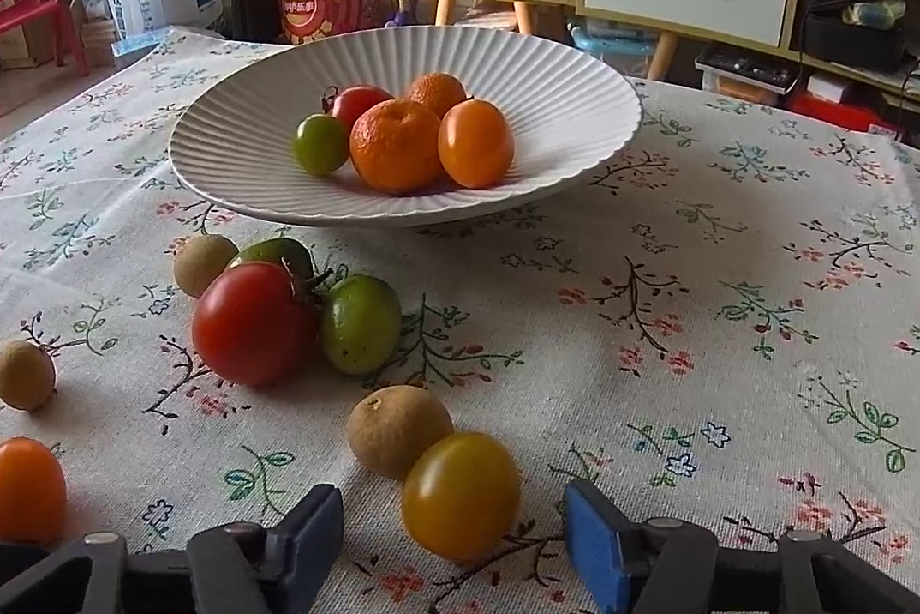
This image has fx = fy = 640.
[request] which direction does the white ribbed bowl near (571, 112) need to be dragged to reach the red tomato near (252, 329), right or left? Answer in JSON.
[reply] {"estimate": "left"}
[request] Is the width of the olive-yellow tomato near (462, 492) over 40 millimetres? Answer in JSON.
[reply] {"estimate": false}
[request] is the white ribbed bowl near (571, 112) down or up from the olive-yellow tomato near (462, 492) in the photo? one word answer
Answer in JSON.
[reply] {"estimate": "up"}
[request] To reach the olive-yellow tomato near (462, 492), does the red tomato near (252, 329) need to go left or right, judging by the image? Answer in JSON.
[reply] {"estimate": "right"}
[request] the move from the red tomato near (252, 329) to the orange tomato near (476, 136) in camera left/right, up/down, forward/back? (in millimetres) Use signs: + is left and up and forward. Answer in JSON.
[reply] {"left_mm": -70, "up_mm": 77, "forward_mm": 53}
